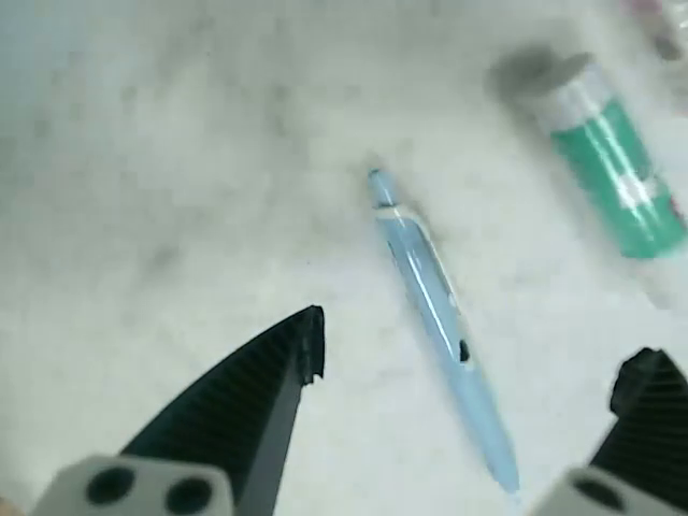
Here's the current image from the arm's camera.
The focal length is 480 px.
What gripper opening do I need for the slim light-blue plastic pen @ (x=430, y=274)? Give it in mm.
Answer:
That'd be about 13 mm.
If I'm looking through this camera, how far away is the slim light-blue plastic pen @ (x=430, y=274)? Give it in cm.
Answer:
17.1 cm, roughly.
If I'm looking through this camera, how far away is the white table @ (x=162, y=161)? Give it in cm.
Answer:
Approximately 15.5 cm.
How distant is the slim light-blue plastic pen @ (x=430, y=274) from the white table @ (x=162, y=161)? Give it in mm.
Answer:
Roughly 97 mm in a straight line.
